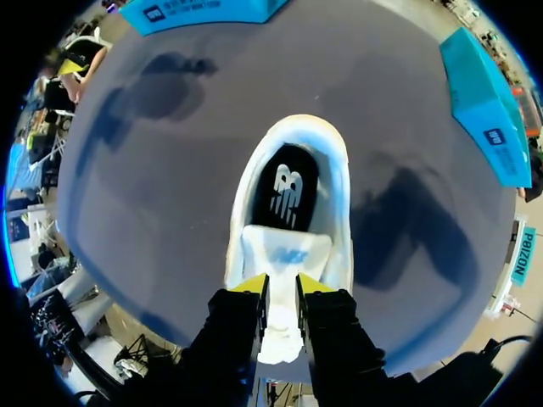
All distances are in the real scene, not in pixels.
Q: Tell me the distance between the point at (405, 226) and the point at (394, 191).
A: 2.2 inches.
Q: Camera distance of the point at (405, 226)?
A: 8.6 inches.
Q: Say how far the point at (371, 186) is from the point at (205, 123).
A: 9.3 inches.
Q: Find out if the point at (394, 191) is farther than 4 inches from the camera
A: Yes.
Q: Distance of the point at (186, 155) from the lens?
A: 8.2 inches.
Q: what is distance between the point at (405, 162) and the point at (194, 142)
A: 11.7 inches.
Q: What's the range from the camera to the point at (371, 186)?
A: 8.4 inches.
